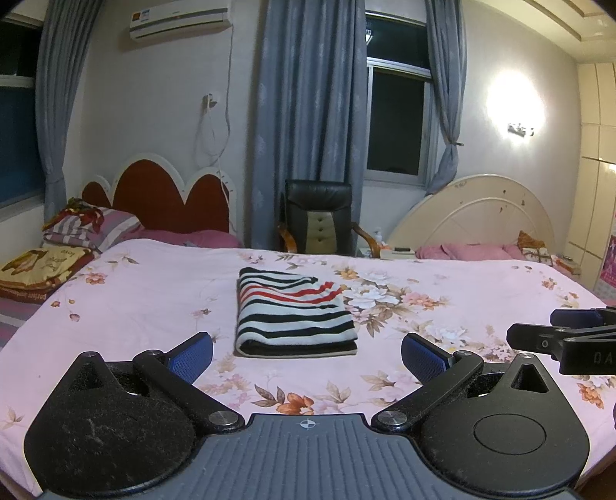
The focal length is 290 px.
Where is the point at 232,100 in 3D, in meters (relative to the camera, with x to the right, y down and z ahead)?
(-0.547, -1.218, 1.787)

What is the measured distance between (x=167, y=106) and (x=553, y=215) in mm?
3711

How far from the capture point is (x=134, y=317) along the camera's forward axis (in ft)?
1.722

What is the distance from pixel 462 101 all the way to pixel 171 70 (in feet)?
7.574

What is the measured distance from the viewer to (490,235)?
7.240 feet

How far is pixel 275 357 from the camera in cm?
48.7

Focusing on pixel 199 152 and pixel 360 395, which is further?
pixel 199 152

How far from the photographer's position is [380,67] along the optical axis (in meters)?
1.742

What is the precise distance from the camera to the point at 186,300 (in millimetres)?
627

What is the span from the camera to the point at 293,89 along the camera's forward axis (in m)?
1.709

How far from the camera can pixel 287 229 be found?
1807 mm

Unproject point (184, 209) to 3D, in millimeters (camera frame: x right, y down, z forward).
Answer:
(-922, -440, 1992)

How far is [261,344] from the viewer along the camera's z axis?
0.480m

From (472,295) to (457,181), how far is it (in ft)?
5.400

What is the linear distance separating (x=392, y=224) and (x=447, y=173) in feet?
2.051

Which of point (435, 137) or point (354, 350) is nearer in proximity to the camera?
point (354, 350)

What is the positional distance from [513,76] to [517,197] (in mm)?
1159

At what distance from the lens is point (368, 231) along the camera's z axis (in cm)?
222.9

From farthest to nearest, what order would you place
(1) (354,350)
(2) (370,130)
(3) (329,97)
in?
(2) (370,130) > (3) (329,97) > (1) (354,350)

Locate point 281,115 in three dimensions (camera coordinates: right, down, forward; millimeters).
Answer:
(-183, -1032, 1759)

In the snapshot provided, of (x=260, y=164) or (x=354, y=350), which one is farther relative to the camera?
(x=260, y=164)

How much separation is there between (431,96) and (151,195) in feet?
7.617

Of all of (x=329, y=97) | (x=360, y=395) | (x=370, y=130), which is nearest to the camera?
(x=360, y=395)
